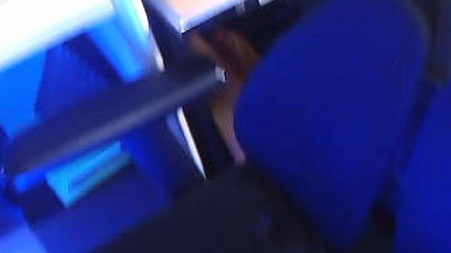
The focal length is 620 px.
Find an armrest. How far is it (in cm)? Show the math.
Position in the image: (96, 123)
Edge pixels: (5, 162), (217, 67)
Size in pixels = sqrt((217 - 5)**2 + (162 - 67)**2) = 232 px
Physical size ~ 25.6 cm
Depth = focal length * physical size / size in pixels = 620 * 25.6 / 232 = 68.4 cm
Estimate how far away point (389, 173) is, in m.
0.632
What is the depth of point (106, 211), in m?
0.931
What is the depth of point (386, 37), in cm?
54.7
